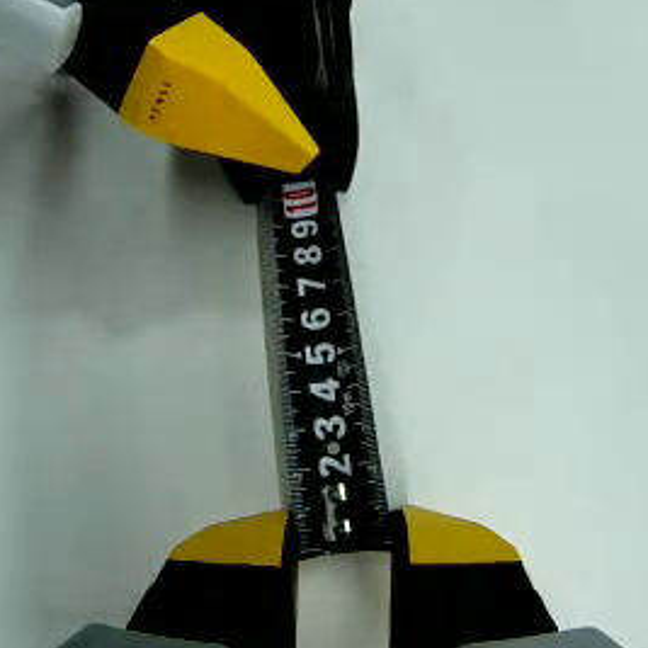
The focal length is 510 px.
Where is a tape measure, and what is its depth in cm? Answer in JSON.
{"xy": [336, 498], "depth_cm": 10.6}
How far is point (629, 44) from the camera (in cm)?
20.0
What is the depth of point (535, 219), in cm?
16.0
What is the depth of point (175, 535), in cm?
12.1
